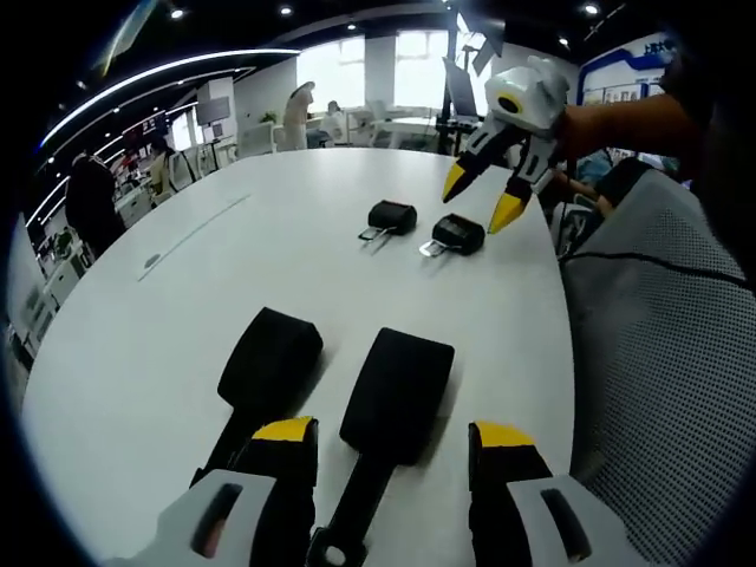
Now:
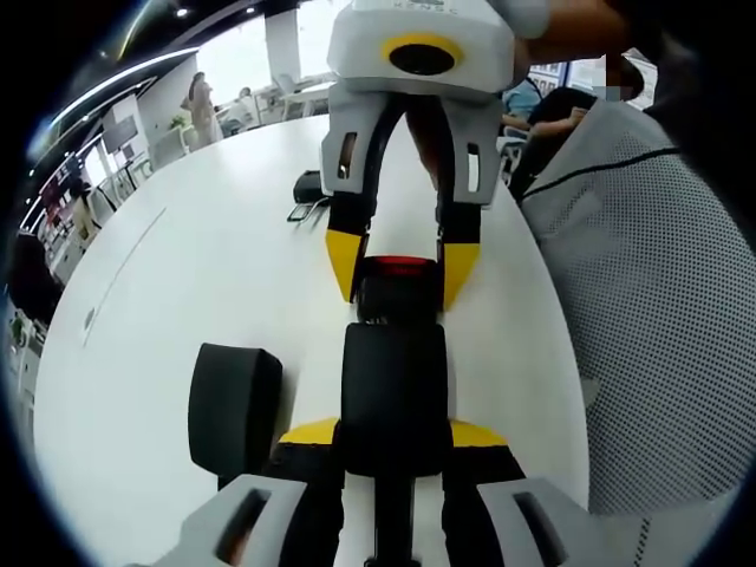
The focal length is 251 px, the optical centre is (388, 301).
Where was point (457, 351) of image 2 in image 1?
[471, 375]
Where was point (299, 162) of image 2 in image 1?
[378, 190]
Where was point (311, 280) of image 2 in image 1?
[366, 288]
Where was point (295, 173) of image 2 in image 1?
[373, 199]
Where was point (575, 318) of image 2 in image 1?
[588, 376]
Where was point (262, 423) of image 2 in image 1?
[290, 381]
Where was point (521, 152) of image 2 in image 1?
[585, 222]
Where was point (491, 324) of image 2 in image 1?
[507, 361]
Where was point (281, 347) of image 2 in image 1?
[326, 333]
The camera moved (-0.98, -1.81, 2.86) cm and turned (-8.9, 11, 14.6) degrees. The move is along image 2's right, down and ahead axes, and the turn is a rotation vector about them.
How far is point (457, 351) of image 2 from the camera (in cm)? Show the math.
In image 1: (471, 375)
Lens distortion: small
Without the rotation = (471, 375) rotated by (8.9, -11, -14.6) degrees = (429, 317)
Shift in y = 317 - 351 = -34 px
Pixels from centre = 317 - 301 = 16 px
Depth = (focal length × move down - pixels from centre × move ahead) / shift = (251 × (-1.81) - 16 × 2.86) / (-34) = (-454.31 - 45.76) / (-34) = -500.07 / (-34) = 14.7 cm
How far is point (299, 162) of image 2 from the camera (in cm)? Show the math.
In image 1: (378, 190)
Lens distortion: too large to triangulate
Estimated depth ≈ 31.9 cm
